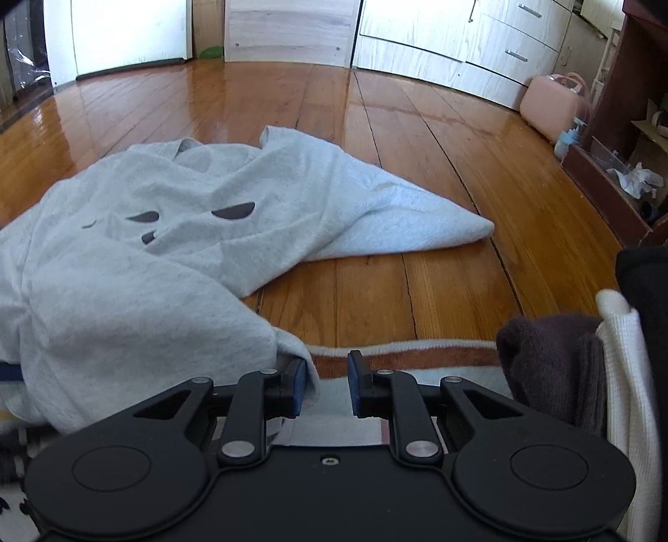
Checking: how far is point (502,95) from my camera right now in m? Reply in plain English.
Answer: Approximately 1.017 meters.
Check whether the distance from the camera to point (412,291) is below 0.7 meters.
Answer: Yes
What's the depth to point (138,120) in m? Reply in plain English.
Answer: Looks like 0.488 meters.
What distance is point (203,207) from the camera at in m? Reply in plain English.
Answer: Maybe 0.306 meters.
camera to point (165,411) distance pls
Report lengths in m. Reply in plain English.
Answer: The camera is 0.076 meters from point (165,411).
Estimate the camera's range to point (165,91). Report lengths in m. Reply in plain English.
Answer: That's 0.639 meters.
